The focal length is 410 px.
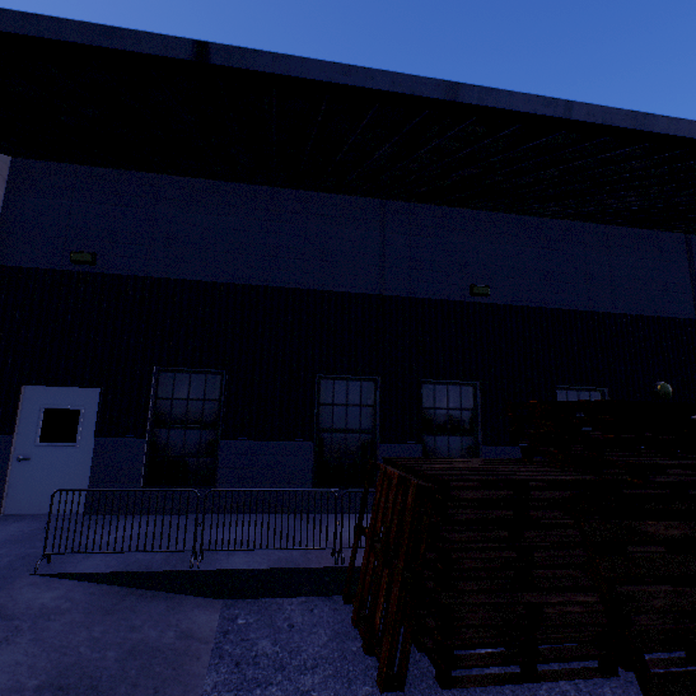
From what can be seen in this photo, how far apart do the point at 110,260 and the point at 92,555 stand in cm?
593

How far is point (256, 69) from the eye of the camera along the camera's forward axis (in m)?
3.39

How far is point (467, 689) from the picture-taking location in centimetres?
405

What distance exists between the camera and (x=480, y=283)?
10.4 meters

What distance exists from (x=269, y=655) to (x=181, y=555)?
2.36 m

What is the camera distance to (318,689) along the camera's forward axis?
12.9 ft

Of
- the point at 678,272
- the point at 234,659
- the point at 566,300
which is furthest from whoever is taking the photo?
the point at 678,272

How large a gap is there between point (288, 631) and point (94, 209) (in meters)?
9.06

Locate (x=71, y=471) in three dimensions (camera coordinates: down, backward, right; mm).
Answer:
(2471, -8097, -5591)

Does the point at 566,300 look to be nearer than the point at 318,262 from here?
No

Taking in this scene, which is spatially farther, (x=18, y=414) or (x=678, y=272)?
(x=678, y=272)

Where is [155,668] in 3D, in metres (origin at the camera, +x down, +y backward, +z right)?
(3.07, -3.95, -1.85)

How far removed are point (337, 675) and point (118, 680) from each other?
2029mm

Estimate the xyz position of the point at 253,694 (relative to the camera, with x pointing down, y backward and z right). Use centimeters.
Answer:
(315, -380, -86)

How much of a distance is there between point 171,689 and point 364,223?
29.8ft

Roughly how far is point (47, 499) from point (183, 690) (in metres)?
6.14

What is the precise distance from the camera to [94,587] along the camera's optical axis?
5193 mm

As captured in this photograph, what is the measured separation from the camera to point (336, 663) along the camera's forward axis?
4324 millimetres

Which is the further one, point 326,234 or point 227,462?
point 326,234

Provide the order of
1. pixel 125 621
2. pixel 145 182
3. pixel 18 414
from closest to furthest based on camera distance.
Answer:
pixel 125 621 → pixel 18 414 → pixel 145 182

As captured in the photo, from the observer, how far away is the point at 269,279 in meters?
9.38

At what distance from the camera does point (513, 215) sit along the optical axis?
10.9 metres

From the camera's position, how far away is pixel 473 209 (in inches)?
419
